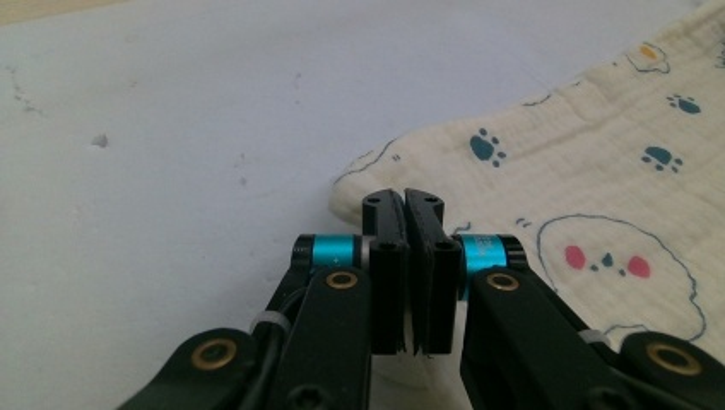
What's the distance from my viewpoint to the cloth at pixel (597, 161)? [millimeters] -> About 165 mm.
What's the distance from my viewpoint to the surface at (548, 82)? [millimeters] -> About 192 mm.
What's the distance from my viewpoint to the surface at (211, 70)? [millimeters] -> About 175 mm.
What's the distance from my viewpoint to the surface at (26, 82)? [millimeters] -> About 162 mm.
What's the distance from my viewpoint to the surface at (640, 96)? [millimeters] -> About 193 mm.
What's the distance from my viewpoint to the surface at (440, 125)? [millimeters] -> About 169 mm.
